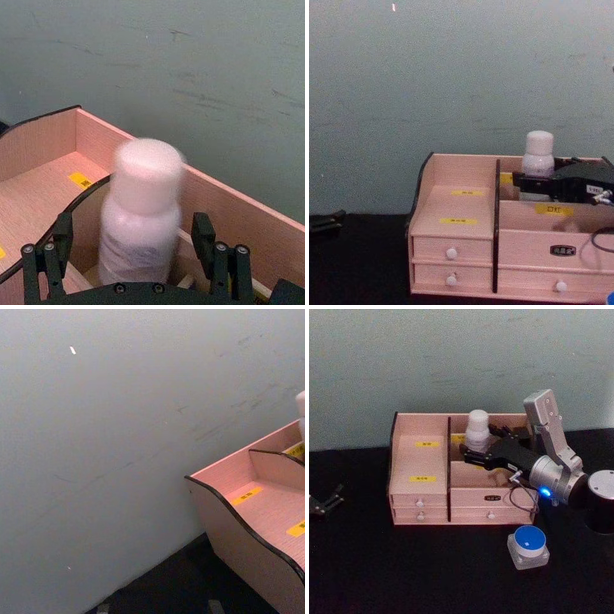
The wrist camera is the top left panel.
the tiered storage box at (x=15, y=210) camera depth:
25.6 cm.
distance the tiered storage box at (x=15, y=210) to the white cap at (x=139, y=210):
15.2 cm.
width of the white cap at (x=139, y=210):
3.2 cm.
camera depth of the white cap at (x=139, y=210):
14.4 cm.
